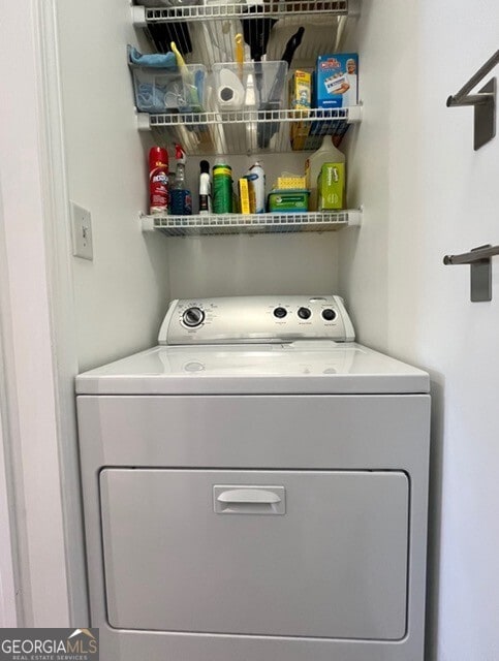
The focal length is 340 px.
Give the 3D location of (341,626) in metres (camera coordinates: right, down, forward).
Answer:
(0.20, 0.65, 0.74)

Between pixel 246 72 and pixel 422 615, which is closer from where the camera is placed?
pixel 422 615

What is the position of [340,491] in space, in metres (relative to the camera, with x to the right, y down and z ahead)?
(0.19, 0.34, 0.71)

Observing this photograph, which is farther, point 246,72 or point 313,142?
point 313,142

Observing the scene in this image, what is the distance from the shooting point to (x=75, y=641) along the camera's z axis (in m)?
0.76

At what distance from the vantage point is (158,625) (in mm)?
773

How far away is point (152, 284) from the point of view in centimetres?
134

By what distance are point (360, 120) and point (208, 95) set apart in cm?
55

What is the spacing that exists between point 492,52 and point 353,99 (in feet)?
2.63

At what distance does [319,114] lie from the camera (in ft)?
4.03

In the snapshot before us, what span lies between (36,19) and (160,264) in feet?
2.83

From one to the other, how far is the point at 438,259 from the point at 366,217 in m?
0.52

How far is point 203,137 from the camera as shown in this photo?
4.53 feet

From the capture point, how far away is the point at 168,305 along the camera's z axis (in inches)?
61.0

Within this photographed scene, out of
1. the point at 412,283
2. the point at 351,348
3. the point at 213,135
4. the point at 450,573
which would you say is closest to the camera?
the point at 450,573

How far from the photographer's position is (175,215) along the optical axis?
1.31 metres

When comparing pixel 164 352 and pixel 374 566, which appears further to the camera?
pixel 164 352

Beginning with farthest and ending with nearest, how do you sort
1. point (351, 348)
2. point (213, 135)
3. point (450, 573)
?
point (213, 135) → point (351, 348) → point (450, 573)

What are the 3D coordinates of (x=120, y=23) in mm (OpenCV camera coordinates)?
(-406, -966, 1068)

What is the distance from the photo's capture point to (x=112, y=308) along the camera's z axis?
98 centimetres

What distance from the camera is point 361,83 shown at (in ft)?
3.95

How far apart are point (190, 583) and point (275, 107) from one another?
1467 millimetres

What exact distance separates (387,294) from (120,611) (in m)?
1.05
